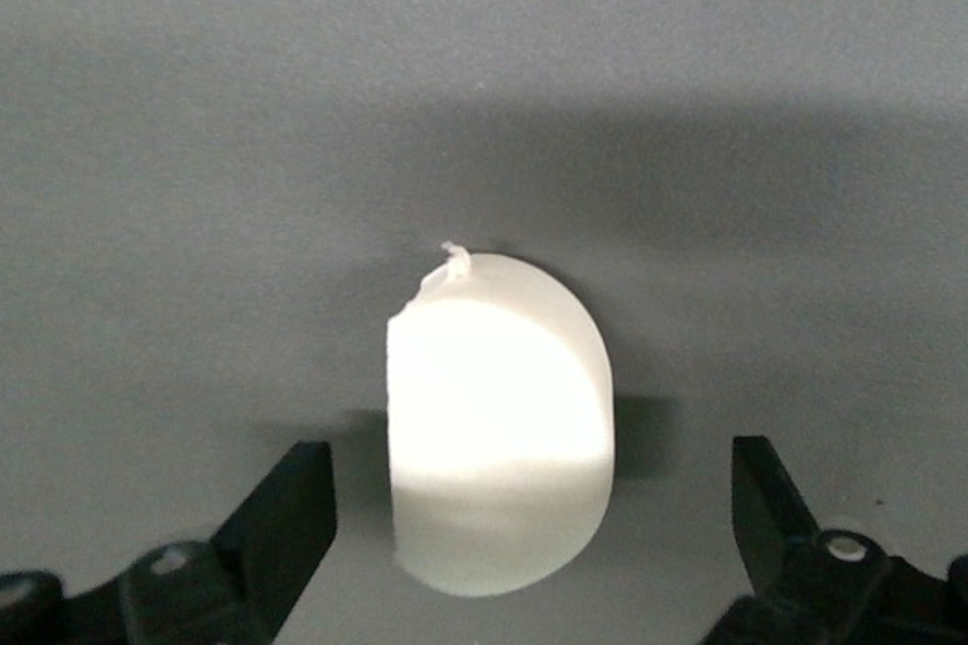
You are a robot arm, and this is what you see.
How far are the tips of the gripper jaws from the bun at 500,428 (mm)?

About 44 millimetres from the bun at 500,428.

